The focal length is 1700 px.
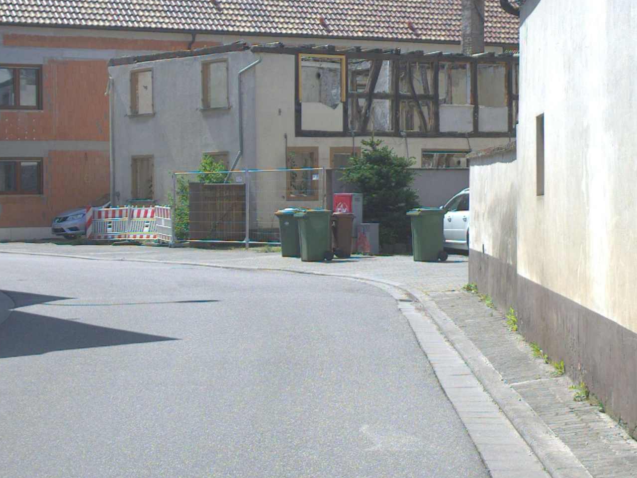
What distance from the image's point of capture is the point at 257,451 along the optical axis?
9815 millimetres

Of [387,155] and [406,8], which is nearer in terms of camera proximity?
[387,155]

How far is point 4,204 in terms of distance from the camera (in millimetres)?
54750

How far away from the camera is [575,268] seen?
13.0m

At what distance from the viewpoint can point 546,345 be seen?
1492 centimetres

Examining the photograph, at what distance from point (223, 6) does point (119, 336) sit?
139ft

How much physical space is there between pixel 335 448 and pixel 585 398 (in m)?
2.55

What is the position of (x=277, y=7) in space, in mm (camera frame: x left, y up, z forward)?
(1450, 8054, 59615)

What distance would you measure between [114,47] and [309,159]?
9.37 meters

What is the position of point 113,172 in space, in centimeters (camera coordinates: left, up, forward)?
(677, 219, 5634)

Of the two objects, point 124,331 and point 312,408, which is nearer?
point 312,408

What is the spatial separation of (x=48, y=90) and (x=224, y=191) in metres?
16.8

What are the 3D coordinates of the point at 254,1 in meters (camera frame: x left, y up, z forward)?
(2.22, 8.24, 59.48)

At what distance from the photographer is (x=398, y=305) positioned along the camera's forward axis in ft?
70.3

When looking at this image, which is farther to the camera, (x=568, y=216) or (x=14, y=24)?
(x=14, y=24)

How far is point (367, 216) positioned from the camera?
125ft

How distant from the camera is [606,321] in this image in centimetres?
1119

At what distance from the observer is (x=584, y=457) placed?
935 cm

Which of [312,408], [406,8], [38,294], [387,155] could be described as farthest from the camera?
[406,8]

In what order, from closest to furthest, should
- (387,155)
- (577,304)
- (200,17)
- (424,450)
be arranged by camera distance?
1. (424,450)
2. (577,304)
3. (387,155)
4. (200,17)

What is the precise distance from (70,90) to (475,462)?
1865 inches

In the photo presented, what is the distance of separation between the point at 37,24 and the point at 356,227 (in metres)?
21.6

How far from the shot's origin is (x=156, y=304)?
2150 centimetres
